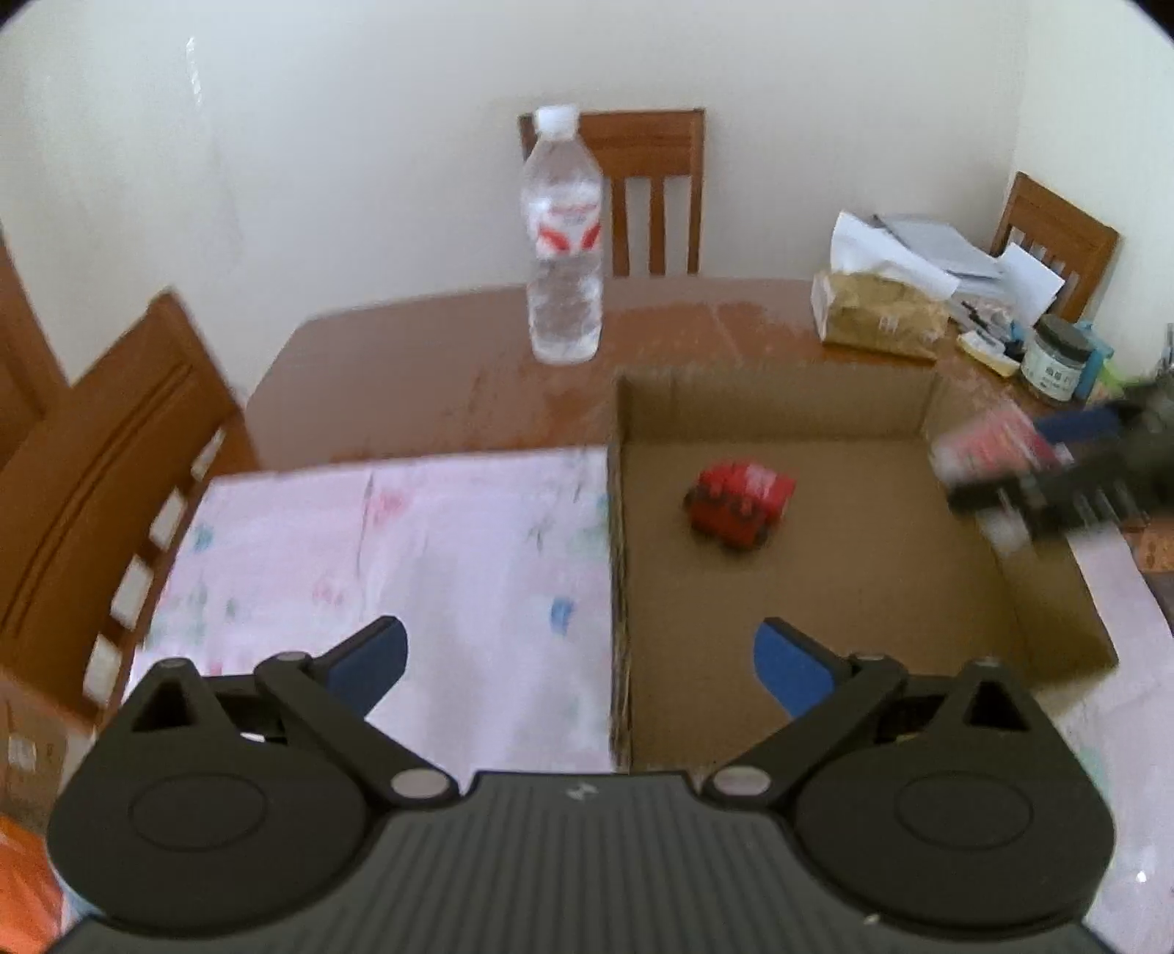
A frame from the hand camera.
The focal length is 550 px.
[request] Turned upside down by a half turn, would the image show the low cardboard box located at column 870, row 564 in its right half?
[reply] no
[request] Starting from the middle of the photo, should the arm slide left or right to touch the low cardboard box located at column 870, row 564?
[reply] right
